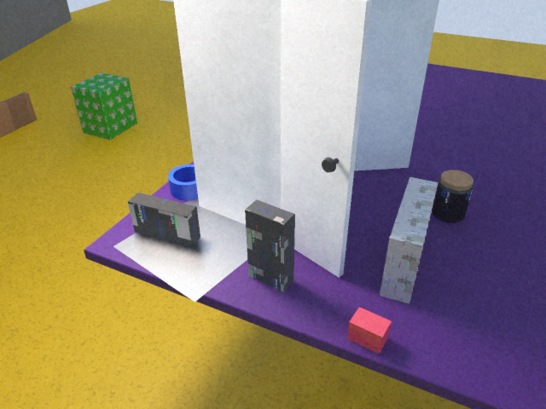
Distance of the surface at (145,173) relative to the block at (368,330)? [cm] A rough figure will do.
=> 214 cm
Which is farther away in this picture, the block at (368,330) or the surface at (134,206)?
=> The surface at (134,206)
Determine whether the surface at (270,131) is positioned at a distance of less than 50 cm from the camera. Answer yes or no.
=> No
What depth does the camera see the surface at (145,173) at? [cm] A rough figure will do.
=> 271 cm
